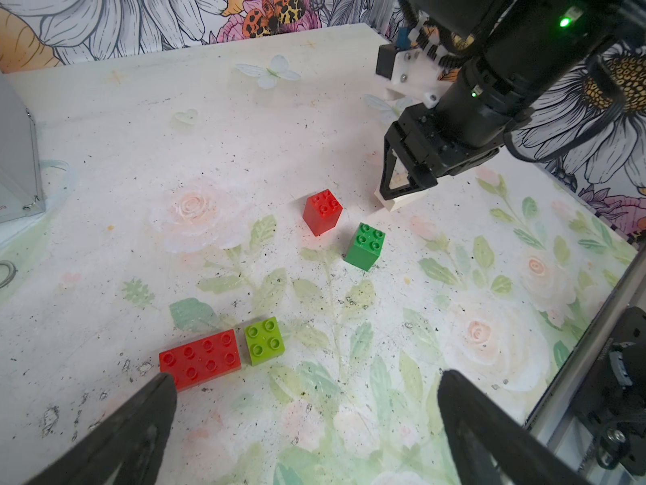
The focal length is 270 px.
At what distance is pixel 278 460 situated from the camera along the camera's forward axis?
22.5cm

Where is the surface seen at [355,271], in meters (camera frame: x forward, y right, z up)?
(0.324, 0.037, -0.031)

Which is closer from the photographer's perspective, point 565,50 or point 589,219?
point 565,50

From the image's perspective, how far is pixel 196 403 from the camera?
23.0cm

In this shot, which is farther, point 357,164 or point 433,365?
point 357,164

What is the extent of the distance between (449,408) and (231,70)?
21.42 inches

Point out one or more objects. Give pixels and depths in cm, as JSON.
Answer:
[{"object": "lime brick", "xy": [265, 341], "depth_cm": 24.7}, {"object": "long red brick", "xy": [200, 358], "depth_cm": 23.0}]

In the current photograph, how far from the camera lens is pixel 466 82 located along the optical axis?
220mm

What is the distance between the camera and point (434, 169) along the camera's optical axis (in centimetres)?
24.5

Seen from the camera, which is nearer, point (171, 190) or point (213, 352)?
point (213, 352)

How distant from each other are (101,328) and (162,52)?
1.469 feet

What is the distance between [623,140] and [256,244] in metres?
0.628

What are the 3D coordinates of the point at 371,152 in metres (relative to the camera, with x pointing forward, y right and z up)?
(0.436, 0.077, 0.136)

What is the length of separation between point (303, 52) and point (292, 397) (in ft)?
1.901

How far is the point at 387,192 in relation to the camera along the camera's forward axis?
1.064 ft

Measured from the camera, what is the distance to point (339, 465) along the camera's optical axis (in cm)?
23.3

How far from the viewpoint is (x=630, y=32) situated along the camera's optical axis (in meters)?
0.159

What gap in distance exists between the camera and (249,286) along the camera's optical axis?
28.9 centimetres
